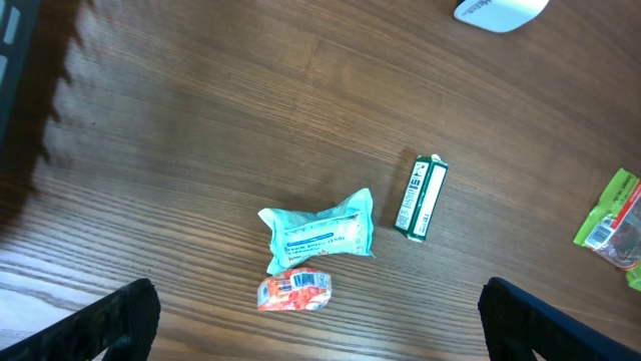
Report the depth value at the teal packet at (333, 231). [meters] About 0.336 m
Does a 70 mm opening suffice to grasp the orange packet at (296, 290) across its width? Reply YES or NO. YES
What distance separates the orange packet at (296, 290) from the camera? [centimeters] About 33.0 cm
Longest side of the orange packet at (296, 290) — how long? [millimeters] About 74 mm
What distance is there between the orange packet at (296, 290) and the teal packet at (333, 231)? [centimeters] About 7.0 cm
